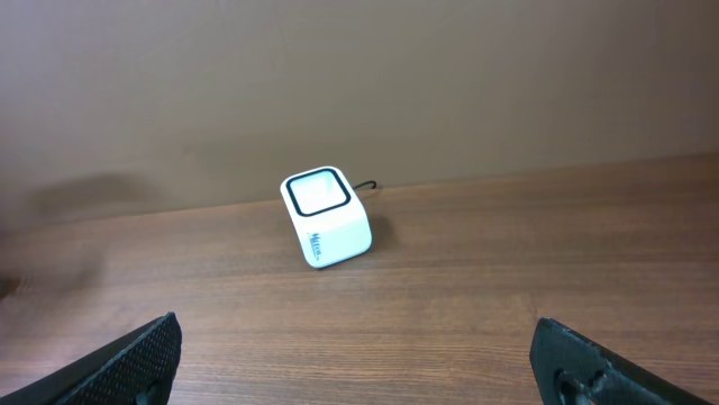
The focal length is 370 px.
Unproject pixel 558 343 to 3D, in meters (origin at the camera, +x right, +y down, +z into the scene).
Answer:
(0.047, 0.033, 0.083)

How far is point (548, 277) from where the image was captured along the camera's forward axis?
364mm

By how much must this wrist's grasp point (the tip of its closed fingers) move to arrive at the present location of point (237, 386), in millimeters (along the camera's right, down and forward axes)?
(-104, 128, 223)

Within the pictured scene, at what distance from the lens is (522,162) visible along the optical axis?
1.900 feet

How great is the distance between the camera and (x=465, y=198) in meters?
0.55

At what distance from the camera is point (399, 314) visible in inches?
14.13

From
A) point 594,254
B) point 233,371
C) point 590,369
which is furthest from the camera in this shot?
point 594,254

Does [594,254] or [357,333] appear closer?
[357,333]

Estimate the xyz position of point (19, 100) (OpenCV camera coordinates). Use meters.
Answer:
(-0.635, -0.190, 0.682)

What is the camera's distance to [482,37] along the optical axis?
505mm

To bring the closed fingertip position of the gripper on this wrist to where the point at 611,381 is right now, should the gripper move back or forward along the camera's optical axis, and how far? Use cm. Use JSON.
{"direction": "back", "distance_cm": 2.9}

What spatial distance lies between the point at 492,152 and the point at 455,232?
0.604 feet

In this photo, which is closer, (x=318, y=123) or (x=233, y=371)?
(x=233, y=371)

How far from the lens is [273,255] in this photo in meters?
0.51

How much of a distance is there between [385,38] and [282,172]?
0.29 m

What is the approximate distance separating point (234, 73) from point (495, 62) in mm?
404

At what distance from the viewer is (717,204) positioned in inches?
16.37

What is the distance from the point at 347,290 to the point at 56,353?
1.102ft

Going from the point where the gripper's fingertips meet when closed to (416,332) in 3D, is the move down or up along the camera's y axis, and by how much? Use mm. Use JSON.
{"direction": "down", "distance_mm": 85}

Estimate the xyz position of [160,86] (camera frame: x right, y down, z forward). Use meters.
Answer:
(-0.336, -0.198, 0.621)

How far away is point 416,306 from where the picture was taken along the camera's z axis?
1.194 ft

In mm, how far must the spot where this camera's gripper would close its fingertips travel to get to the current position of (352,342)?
261

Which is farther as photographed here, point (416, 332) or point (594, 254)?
point (594, 254)

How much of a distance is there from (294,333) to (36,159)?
74.0 cm

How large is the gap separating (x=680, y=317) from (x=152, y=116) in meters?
0.77

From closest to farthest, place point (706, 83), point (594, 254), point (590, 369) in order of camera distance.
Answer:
point (590, 369) → point (594, 254) → point (706, 83)

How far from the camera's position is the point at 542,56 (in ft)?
1.65
